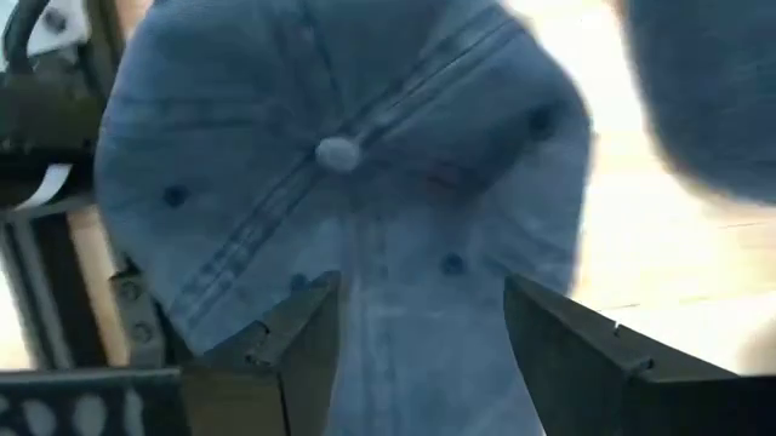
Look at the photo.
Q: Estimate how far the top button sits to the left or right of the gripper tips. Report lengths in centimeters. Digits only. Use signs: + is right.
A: -3.1
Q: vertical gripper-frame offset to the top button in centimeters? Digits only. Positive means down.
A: -2.9
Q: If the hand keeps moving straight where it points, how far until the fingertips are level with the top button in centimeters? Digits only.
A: 5.4
